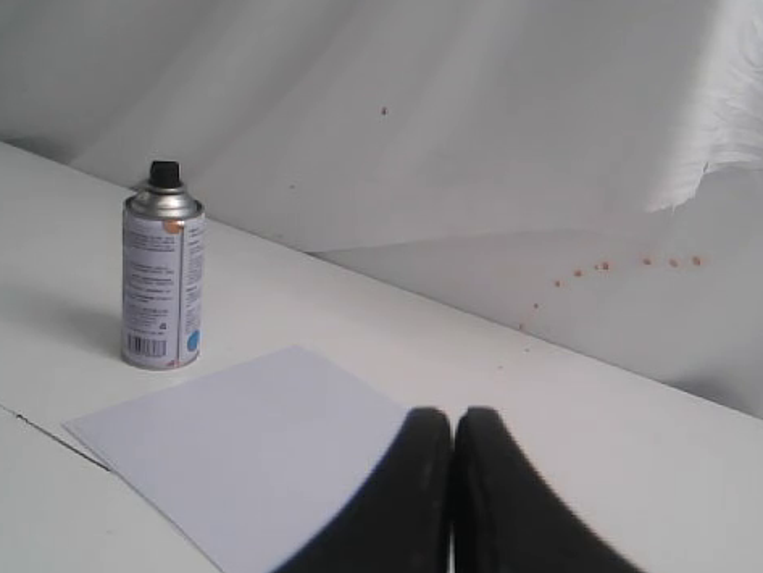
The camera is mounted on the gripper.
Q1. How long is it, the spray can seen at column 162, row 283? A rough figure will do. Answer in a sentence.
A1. In real life, the spray can seen at column 162, row 283 is about 7 in long.

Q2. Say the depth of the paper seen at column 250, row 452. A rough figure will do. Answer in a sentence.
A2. The camera sees the paper seen at column 250, row 452 at a depth of 22 in.

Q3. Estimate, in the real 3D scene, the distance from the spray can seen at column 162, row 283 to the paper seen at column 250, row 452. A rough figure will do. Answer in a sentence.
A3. Measured in 3D, the distance from the spray can seen at column 162, row 283 to the paper seen at column 250, row 452 is 6 in.

